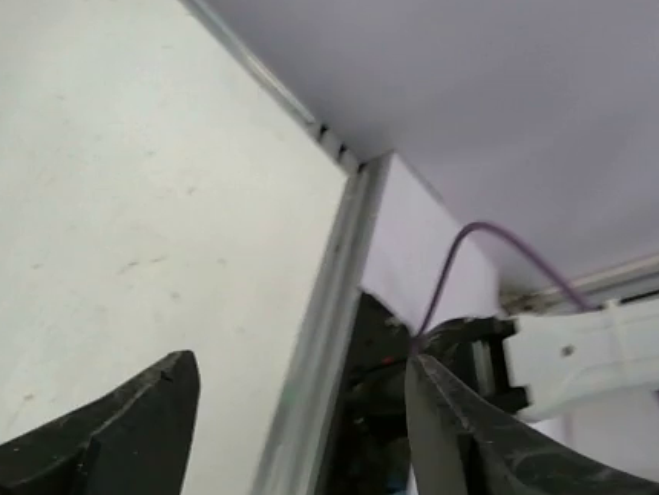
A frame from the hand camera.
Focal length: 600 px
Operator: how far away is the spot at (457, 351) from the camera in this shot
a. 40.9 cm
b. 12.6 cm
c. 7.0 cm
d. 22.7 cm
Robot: a. 40.9 cm
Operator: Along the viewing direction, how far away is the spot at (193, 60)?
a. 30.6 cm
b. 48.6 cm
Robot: b. 48.6 cm
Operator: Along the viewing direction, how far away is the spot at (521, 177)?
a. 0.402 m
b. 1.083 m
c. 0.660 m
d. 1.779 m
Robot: c. 0.660 m
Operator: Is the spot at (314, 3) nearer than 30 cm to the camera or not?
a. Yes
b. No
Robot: b. No
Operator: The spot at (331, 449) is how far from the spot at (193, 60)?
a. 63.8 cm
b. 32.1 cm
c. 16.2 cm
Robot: b. 32.1 cm
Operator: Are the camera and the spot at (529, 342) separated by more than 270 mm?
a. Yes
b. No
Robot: a. Yes
